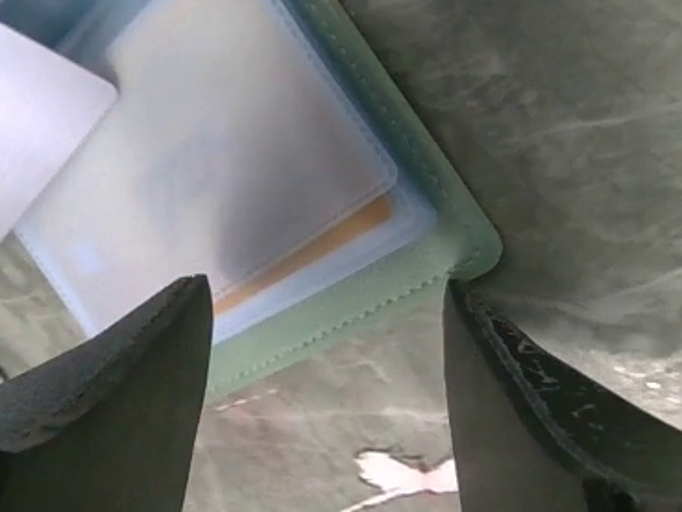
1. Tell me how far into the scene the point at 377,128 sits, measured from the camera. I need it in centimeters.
~14.1 centimeters
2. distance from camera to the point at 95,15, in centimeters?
~15.5 centimeters
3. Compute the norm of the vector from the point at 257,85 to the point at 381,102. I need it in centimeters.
~2.4 centimeters
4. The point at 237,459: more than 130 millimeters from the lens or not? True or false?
true
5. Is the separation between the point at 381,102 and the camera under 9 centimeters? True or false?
false
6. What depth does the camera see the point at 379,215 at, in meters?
~0.147 meters
